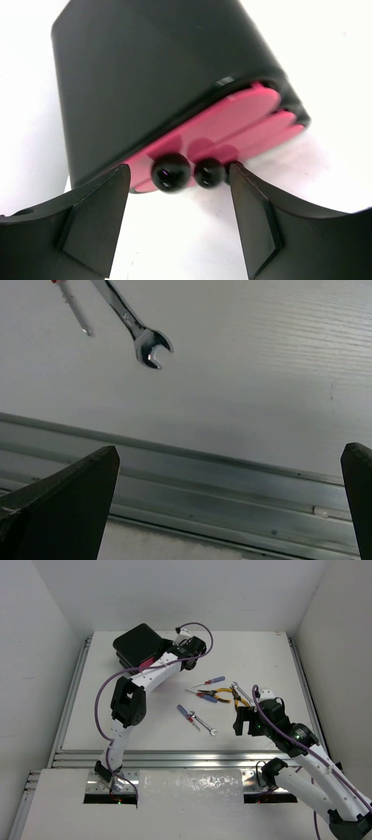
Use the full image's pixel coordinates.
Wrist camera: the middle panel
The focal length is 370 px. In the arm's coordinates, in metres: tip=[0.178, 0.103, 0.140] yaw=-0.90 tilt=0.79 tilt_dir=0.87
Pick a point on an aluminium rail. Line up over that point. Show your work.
Aluminium rail: at (161, 482)
Spot straight below the gripper: (265, 411)
Gap right in the image ~ -0.091 m
Gap up in the image ~ -0.065 m
Image right, in the arm's axes = (cos(yaw), sin(yaw)) = (cos(-0.90), sin(-0.90)) = (0.622, -0.783)
Image up, in the arm's axes = (-sin(yaw), cos(yaw)) = (0.783, 0.622)
Move = gap right * image right + gap up * image up = -0.091 * (0.622, -0.783) + (-0.065) * (0.783, 0.622) = (-0.107, 0.031) m
Target = tip + move = (0.178, 0.103) + (-0.107, 0.031) = (0.071, 0.134) m
Distance to move = sqrt((-0.107)**2 + 0.031**2) = 0.111 m
Already lined up (within 0.02 m)? 0.111 >= 0.02, so no
